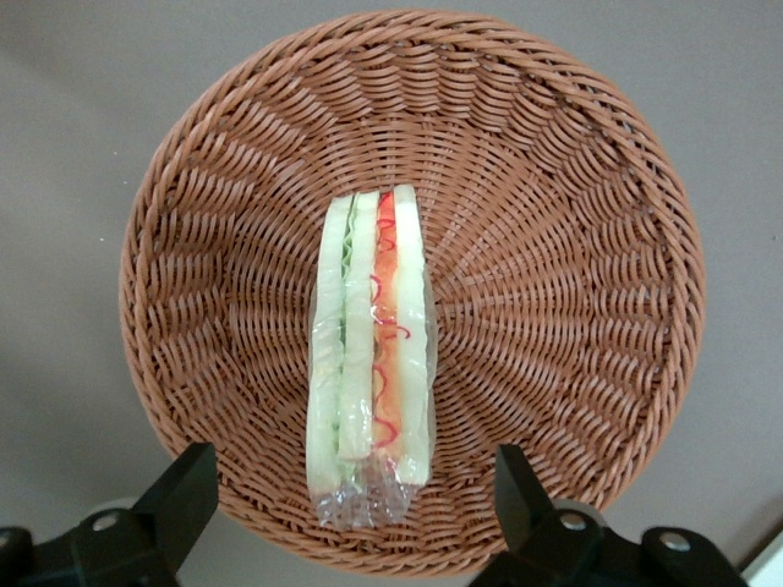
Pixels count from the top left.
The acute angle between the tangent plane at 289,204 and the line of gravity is 87 deg.
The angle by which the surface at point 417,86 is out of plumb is 26 deg.
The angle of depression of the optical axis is 79 deg.
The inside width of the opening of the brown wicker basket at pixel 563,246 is 10.7 inches.
